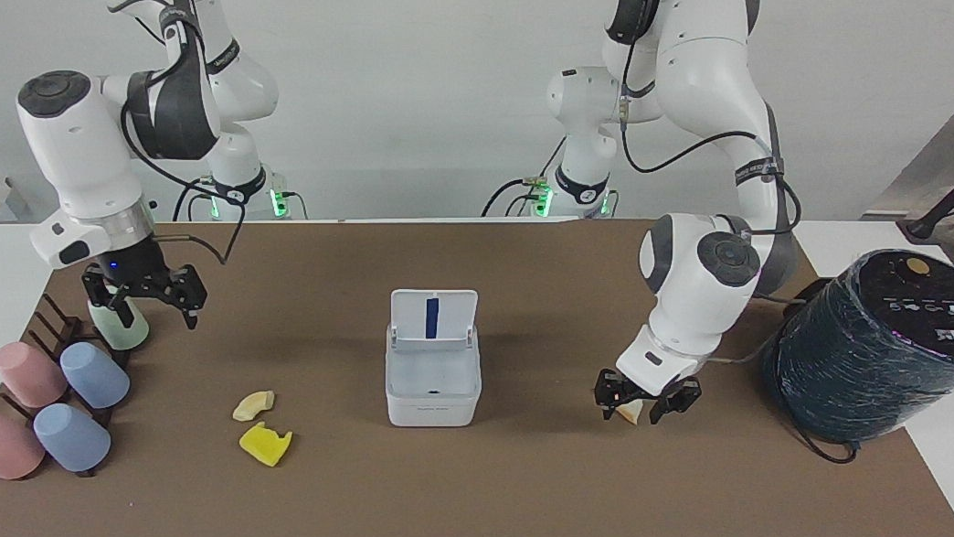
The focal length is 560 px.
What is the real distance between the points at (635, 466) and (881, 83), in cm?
166.9
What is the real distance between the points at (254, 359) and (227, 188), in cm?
46.9
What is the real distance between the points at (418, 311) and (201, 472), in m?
0.434
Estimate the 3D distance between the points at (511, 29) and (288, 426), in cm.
125.2
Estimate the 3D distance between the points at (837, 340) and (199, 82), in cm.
95.9
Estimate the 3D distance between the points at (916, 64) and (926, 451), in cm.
138.1
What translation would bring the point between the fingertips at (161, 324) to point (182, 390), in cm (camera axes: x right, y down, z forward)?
-4.5, 11.4, 18.0
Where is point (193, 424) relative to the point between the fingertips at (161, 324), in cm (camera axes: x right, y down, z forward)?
-1.1, 16.7, 14.2
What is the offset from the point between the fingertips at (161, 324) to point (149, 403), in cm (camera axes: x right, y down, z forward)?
-9.5, 13.6, 16.3
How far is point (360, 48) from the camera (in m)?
1.561
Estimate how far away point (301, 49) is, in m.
1.561
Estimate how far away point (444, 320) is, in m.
0.922
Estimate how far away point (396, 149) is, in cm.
184.9
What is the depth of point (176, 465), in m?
0.905
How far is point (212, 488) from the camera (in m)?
0.884
